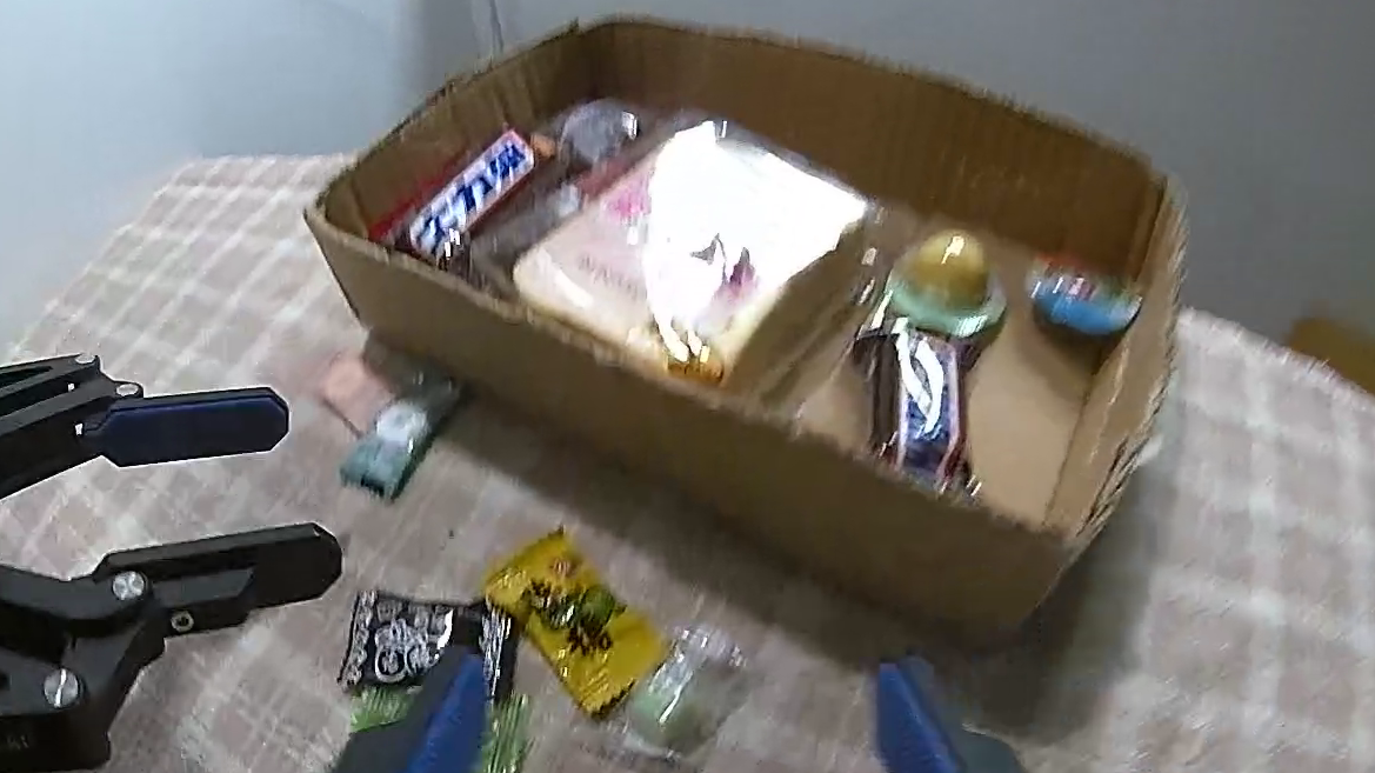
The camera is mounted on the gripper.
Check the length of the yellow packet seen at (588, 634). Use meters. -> 0.047 metres
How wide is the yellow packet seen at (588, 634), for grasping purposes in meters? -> 0.023 metres
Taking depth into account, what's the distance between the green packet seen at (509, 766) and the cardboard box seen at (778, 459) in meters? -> 0.100 metres
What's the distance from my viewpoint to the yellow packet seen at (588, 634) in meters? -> 0.182 metres
